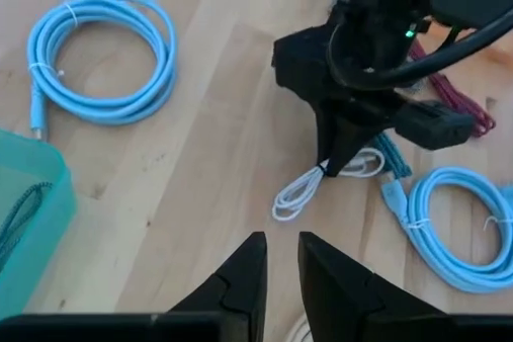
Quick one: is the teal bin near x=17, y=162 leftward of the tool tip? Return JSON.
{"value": true}
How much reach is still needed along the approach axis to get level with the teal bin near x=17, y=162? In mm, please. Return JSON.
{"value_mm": 149}
